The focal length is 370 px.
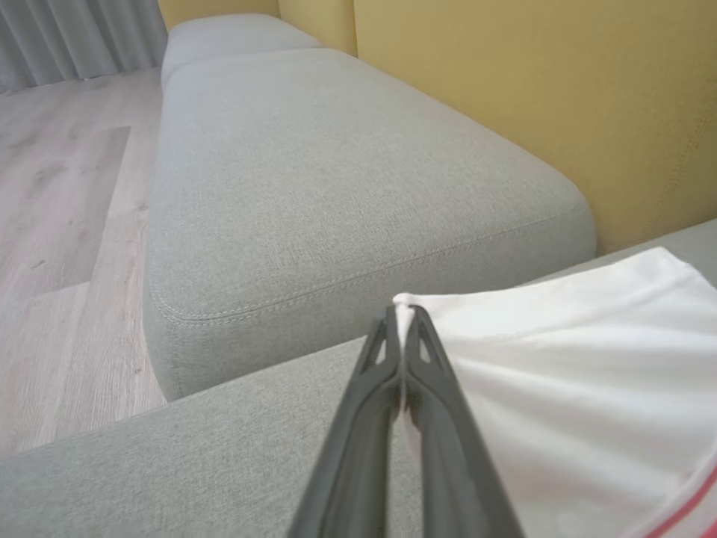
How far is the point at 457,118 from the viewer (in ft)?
2.114

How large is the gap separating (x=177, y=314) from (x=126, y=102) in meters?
2.361

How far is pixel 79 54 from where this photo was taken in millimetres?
2714

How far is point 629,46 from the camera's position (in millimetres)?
408

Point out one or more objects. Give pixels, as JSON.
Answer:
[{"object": "garment", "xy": [580, 373]}]

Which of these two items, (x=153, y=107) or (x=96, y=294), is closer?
(x=96, y=294)

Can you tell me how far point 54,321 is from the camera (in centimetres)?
86.4

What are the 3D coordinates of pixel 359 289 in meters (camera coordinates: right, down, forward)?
(0.002, 0.021, 0.369)

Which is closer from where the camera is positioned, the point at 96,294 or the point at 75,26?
the point at 96,294

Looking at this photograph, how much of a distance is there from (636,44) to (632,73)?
0.031 metres

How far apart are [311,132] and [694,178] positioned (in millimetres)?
520

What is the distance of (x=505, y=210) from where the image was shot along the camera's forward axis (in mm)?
418

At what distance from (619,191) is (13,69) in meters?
3.673

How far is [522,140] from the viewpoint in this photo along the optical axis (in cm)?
61.4

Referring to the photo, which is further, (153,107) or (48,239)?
(153,107)

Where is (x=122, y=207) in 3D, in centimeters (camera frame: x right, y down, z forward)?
(-74.1, -19.4, 123.9)

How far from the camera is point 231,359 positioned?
1.143ft

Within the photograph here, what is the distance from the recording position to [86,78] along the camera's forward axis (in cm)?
279.9
